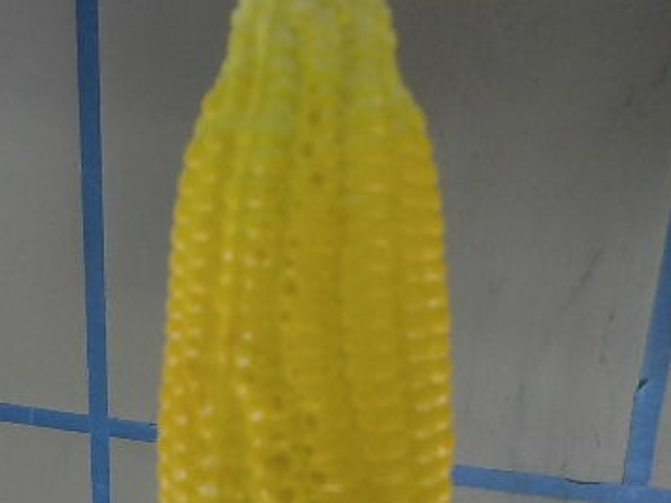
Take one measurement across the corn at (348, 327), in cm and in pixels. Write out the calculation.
True span: about 4.3 cm
Edge pixels: (167, 327), (448, 327)
Span in pixels = 448 - 167 = 281 px
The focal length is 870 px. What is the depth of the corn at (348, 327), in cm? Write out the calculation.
Depth = focal length * true span / span in pixels = 870 * 4.3 / 281 = 13.3 cm
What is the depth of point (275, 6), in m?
0.13
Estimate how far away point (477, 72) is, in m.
0.33
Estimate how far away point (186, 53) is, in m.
0.35
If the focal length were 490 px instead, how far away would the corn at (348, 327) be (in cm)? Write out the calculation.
Depth = focal length * true span / span in pixels = 490 * 4.3 / 281 = 7.5 cm
